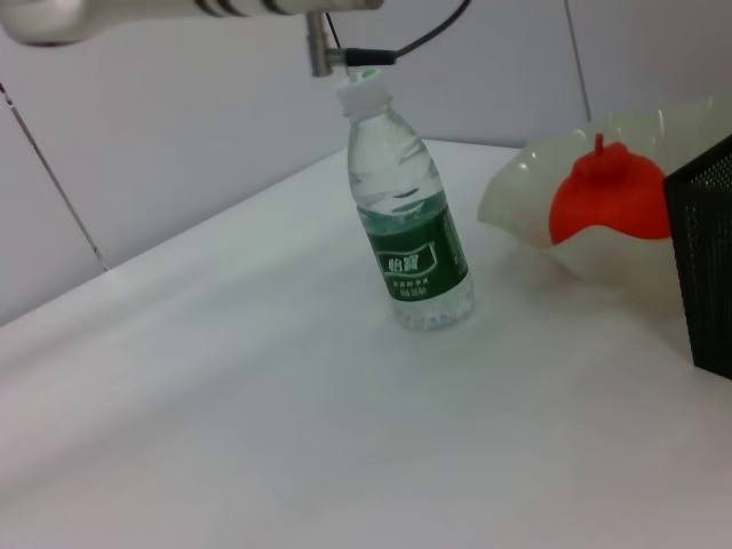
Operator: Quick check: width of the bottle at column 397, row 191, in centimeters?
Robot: Best guess: 5.7 cm.
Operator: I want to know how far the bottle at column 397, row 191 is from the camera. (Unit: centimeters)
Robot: 43.8 cm.
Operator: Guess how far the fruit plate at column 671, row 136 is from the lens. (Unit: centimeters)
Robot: 54.2 cm, roughly.
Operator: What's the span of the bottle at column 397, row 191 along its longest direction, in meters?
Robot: Around 0.176 m long.
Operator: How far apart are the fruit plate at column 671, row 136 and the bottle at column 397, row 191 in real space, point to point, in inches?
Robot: Somewhere around 9.7 in.
